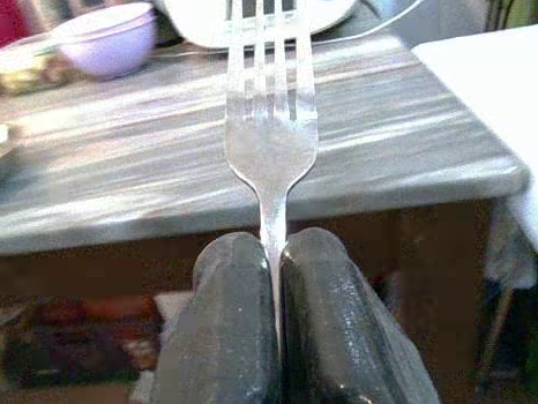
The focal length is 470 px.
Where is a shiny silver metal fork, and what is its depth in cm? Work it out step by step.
Position in the image: (269, 141)
Endpoints: (228, 159), (314, 159)
Size in pixels = 314 − 228 = 86 px
Real size ≈ 2.3 cm
Distance from the camera = focal length × real size ÷ size in pixels = 470 × 2.3 ÷ 86 = 12.6 cm
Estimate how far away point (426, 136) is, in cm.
30.1
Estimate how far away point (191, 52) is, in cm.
64.5
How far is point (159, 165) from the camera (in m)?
0.350
